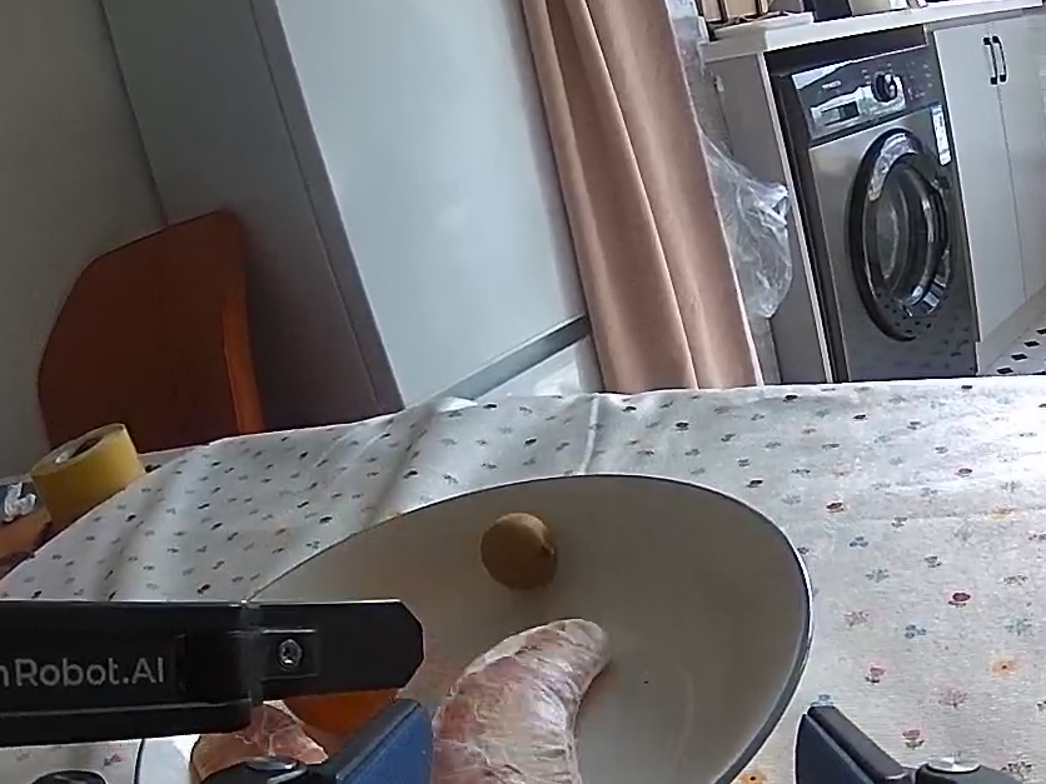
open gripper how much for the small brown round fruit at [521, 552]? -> That'd be about 29 millimeters.
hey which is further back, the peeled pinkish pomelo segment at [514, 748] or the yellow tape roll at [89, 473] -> The yellow tape roll is further.
